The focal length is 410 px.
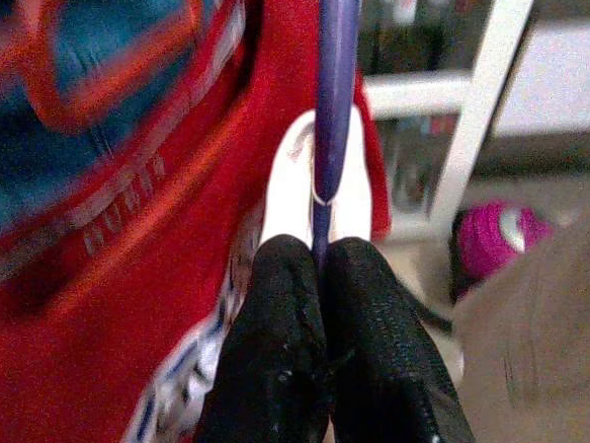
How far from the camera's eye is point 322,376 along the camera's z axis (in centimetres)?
6.2

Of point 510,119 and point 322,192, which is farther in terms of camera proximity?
point 510,119

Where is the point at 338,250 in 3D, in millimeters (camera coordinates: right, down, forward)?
(9, 6, 85)

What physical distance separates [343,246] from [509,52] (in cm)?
79.5

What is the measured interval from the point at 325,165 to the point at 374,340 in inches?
1.44

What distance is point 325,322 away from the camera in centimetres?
7.6

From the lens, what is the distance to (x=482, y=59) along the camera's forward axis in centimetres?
74.0

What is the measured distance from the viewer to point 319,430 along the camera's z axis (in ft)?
0.208

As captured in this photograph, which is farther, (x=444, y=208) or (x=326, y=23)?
(x=444, y=208)

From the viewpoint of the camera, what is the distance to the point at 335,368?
0.216 feet

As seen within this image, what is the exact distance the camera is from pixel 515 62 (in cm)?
76.7

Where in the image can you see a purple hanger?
(336, 89)

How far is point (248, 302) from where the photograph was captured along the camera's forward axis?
0.230ft

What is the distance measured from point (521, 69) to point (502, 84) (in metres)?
0.041

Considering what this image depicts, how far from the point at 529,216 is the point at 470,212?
0.380 feet

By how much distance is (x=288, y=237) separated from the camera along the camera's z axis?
0.088 m

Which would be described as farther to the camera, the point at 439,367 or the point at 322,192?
the point at 322,192

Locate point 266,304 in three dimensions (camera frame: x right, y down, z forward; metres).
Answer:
(-0.005, 0.014, 0.067)
